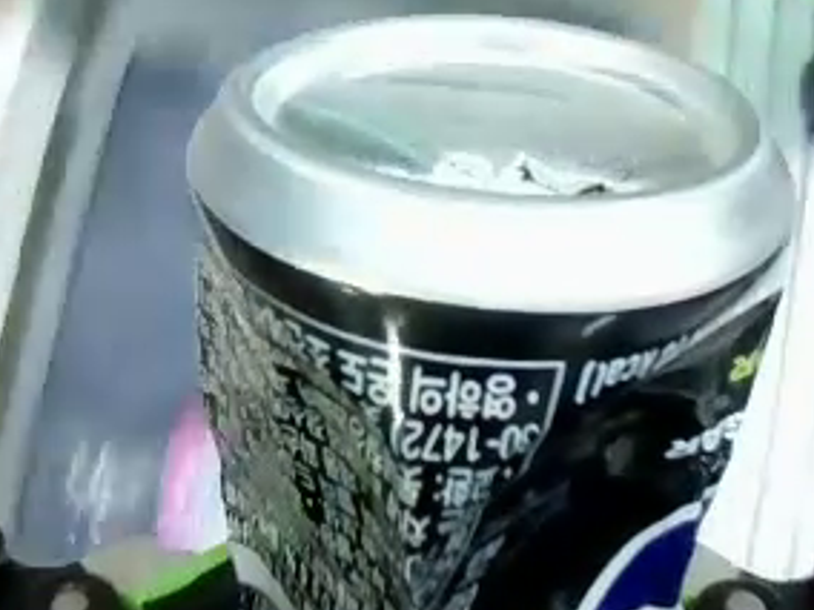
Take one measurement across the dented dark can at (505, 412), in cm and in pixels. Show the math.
Real size: about 5.3 cm
Opposite edges: (211, 423), (746, 404)
Size in the image = sqrt((746 - 211)^2 + (423 - 404)^2) = 535 px
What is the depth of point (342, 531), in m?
0.092
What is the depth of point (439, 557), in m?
0.088
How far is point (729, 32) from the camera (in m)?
0.620
